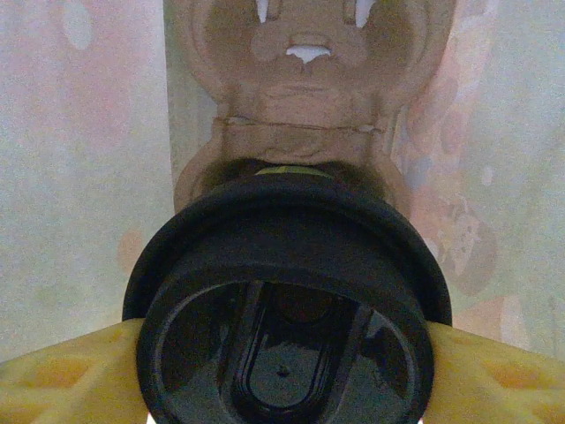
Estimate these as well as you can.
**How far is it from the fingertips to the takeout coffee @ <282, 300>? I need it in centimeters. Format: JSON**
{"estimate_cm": 1.5}

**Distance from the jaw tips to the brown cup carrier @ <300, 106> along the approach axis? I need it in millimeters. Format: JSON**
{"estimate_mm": 60}

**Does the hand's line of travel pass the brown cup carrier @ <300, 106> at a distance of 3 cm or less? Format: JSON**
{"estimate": false}

